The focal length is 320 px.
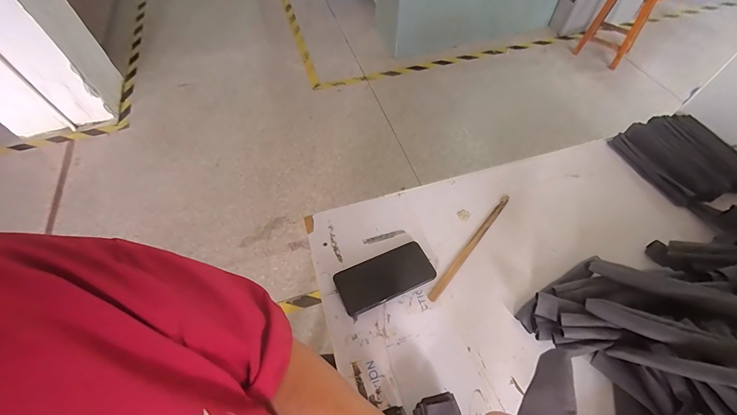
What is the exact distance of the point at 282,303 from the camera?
132.8 centimetres

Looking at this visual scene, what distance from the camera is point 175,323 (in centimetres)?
22.5

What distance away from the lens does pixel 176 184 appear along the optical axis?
1.684m

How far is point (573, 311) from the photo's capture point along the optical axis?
48.9 centimetres

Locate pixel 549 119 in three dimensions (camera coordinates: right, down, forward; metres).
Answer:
(1.170, -0.568, 2.068)

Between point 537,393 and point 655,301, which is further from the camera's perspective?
point 655,301

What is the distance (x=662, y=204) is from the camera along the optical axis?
638 mm

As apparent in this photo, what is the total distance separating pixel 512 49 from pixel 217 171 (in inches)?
83.81

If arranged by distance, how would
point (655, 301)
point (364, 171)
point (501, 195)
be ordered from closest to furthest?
1. point (655, 301)
2. point (501, 195)
3. point (364, 171)

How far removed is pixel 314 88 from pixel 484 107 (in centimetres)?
112.2

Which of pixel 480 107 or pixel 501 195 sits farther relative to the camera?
pixel 480 107

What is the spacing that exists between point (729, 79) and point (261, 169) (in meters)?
1.682

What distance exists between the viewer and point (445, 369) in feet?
1.577

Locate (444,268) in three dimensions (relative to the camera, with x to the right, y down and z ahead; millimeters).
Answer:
(135, 108, 571)

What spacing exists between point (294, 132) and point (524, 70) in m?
1.641

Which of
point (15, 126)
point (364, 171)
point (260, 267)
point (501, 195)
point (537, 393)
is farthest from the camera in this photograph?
point (15, 126)

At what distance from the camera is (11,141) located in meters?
1.860

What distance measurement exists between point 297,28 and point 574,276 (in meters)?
2.672

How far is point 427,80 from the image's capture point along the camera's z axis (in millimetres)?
2114

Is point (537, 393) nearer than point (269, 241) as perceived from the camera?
Yes

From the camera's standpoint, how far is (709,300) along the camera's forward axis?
0.434 metres

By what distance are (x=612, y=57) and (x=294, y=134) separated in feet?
7.133

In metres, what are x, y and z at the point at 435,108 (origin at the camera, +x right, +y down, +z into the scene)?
(0.414, -0.618, 1.997)
